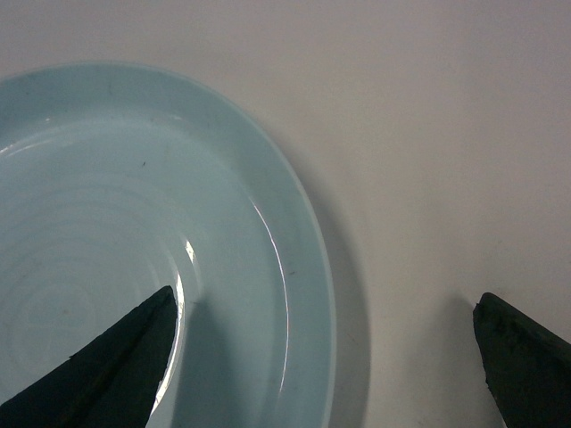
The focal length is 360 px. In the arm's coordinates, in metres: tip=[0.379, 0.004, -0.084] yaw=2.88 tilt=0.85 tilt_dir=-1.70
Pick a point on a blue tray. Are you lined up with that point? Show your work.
Blue tray: pixel (135, 232)
Spot straight below the gripper: (322, 302)
Error right in the picture ≈ -0.061 m
Error up in the picture ≈ 0.023 m
Picture right, in the arm's axes = (cos(yaw), sin(yaw)) = (cos(2.88), sin(2.88)) = (-0.966, 0.259)
Picture up, in the arm's axes = (-sin(yaw), cos(yaw)) = (-0.259, -0.966)
Move = error right × picture right + error up × picture up = -0.061 × (-0.966, 0.259) + 0.023 × (-0.259, -0.966) = (0.053, -0.038) m
Target = tip + move = (0.379, 0.004) + (0.053, -0.038) = (0.432, -0.034) m
Distance to move = √(0.053² + (-0.038)²) = 0.065 m
Lined up (within 0.02 m)? 0.065 ≥ 0.02, so no
